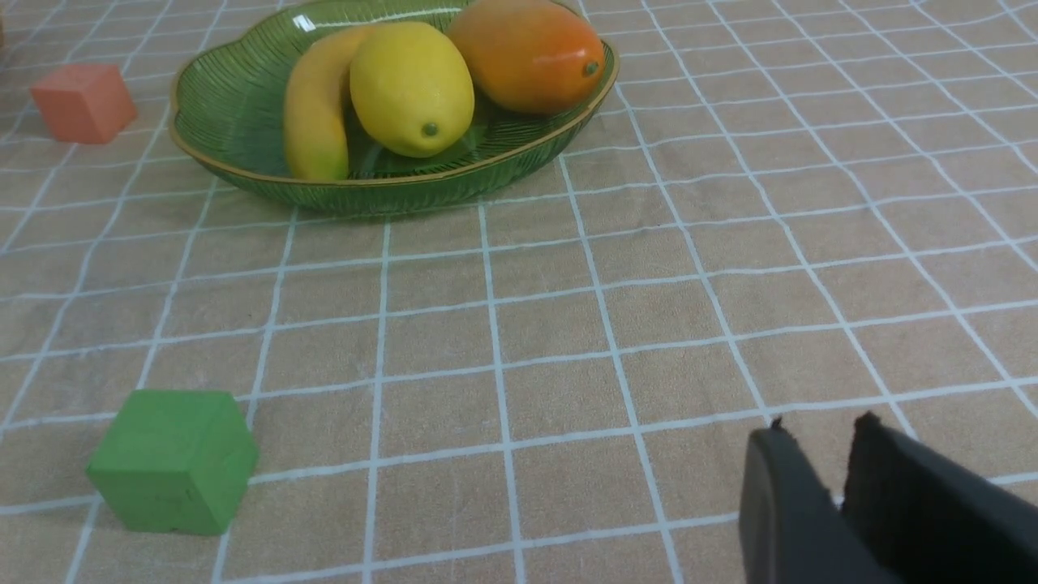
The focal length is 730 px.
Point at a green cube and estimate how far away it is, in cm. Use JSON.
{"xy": [173, 461], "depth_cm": 22.9}
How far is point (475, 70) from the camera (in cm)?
40.3
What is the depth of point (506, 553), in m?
0.237
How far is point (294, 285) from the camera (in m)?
0.343
